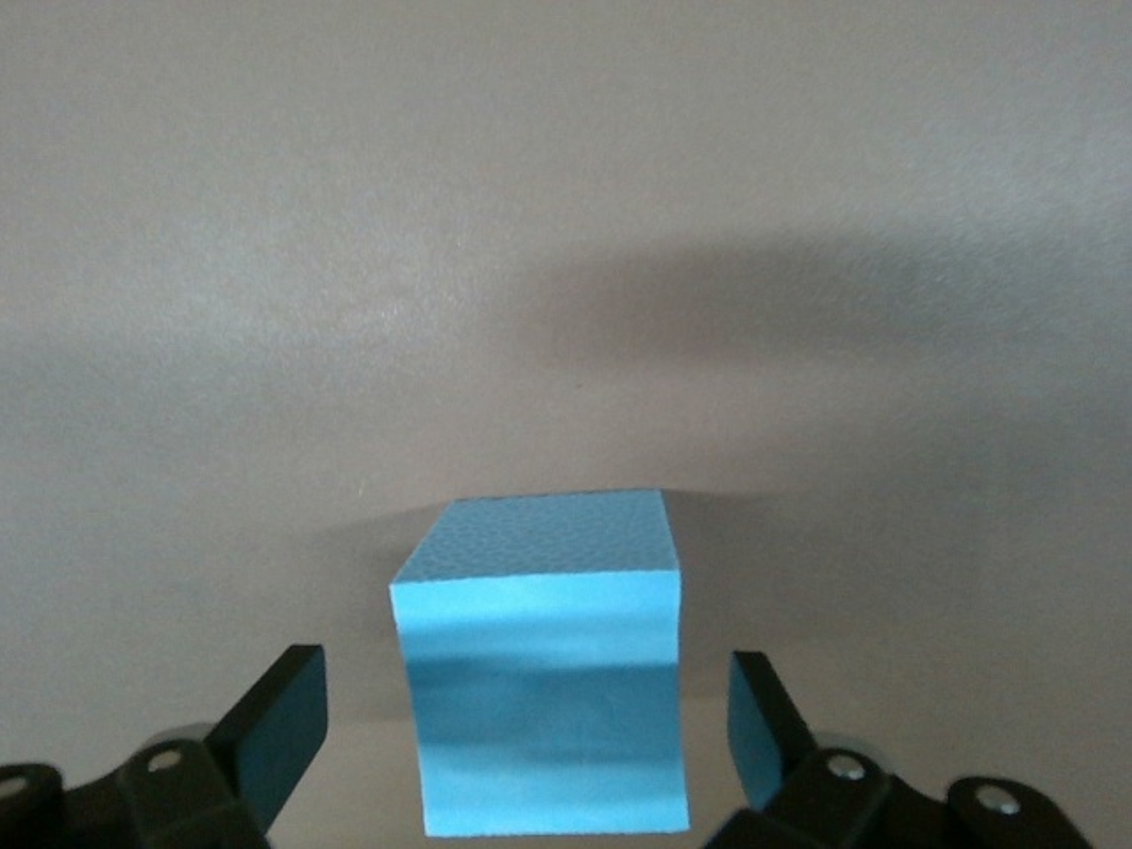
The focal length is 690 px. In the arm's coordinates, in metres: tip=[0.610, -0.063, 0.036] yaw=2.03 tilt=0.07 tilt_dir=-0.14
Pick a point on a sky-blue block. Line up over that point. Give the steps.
Sky-blue block: pixel (536, 602)
Where the gripper would land: (528, 691)
Error right in the image ≈ 0.006 m
Error up in the image ≈ 0.034 m
Image right, in the arm's axes = (cos(yaw), sin(yaw)) = (cos(2.03), sin(2.03)) = (-0.443, 0.896)
Image up, in the arm's axes = (-sin(yaw), cos(yaw)) = (-0.896, -0.443)
Move = error right * image right + error up * image up = 0.006 * (-0.443, 0.896) + 0.034 * (-0.896, -0.443) = (-0.033, -0.010) m
New position = tip + move = (0.610, -0.063) + (-0.033, -0.010) = (0.577, -0.073) m
Length of the move = sqrt((-0.033)^2 + (-0.010)^2) = 0.034 m
Already lined up (within 0.02 m)? 0.034 >= 0.02, so no
